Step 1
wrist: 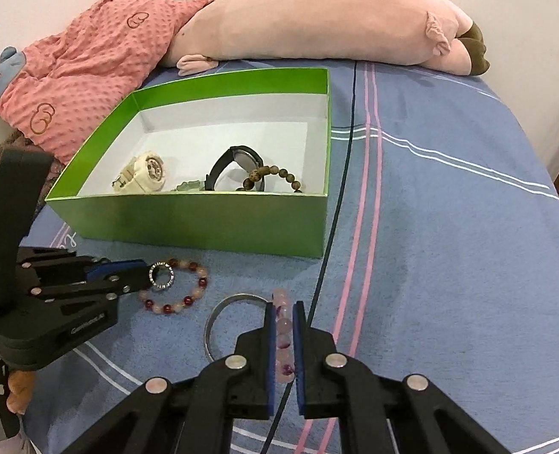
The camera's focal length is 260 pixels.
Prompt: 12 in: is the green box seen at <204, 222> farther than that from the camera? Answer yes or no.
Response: no

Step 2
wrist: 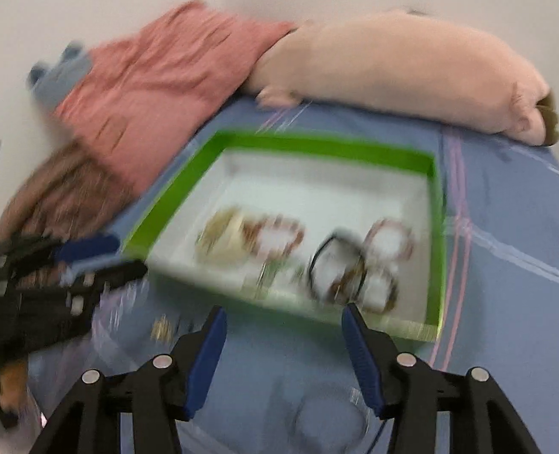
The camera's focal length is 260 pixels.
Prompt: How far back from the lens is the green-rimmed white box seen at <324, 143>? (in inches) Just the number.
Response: 11.3

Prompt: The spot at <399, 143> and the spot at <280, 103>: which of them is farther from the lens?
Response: spot at <280, 103>

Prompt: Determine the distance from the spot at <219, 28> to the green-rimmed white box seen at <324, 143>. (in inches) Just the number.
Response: 17.1

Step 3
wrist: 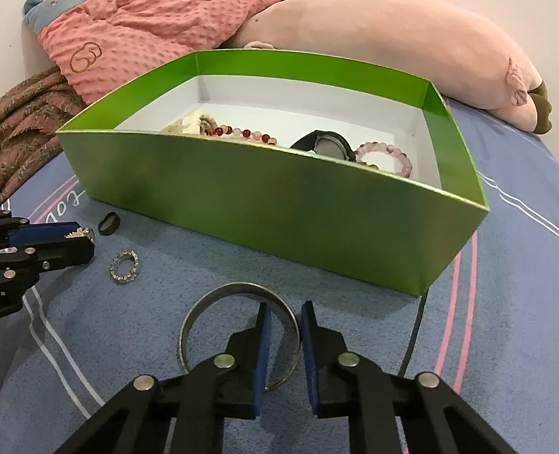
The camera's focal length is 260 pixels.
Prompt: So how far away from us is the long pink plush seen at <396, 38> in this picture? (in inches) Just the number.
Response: 12.9

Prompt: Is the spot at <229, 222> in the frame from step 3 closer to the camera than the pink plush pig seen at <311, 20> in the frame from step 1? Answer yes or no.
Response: yes

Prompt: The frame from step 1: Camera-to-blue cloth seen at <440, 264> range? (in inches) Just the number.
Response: 7.3

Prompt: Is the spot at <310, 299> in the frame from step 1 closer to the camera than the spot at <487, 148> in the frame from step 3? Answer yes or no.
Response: yes

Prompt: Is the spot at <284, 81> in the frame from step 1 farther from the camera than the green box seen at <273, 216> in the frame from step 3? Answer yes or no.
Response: yes

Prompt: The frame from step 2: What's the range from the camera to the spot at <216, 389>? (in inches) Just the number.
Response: 7.6

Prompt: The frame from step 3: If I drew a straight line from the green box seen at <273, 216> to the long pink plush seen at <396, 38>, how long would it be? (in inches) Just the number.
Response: 16.8

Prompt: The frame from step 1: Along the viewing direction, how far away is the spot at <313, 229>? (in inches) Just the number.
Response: 6.8

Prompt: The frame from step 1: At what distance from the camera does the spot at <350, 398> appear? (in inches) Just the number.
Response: 2.3

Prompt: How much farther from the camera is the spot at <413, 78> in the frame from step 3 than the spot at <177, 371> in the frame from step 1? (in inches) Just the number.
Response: 1.8

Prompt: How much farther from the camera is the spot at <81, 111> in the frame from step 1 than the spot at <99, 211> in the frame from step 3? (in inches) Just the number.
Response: 5.8

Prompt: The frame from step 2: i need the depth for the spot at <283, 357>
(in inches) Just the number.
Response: 8.1

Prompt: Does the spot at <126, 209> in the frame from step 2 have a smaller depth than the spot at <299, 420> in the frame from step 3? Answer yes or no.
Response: no

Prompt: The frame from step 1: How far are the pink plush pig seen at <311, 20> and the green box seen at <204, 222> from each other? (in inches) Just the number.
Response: 16.8

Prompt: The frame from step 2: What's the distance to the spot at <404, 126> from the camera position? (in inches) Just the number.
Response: 16.3

